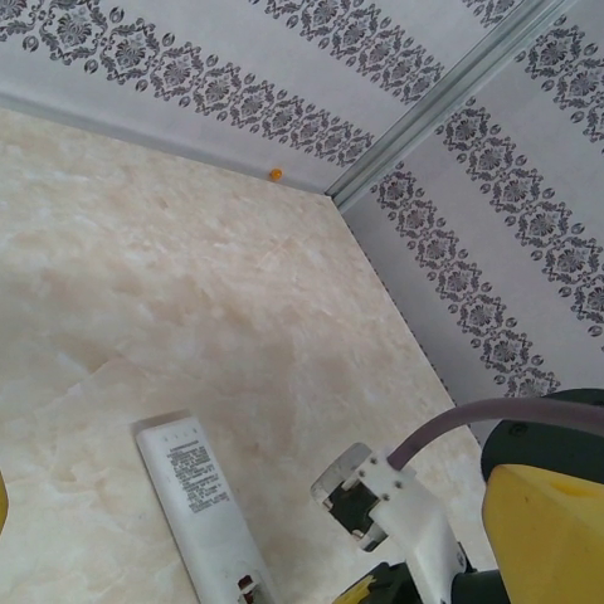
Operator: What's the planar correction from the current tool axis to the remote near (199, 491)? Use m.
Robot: 0.028 metres to the left / 0.172 metres down.
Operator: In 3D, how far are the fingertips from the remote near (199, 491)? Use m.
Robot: 0.238 metres.
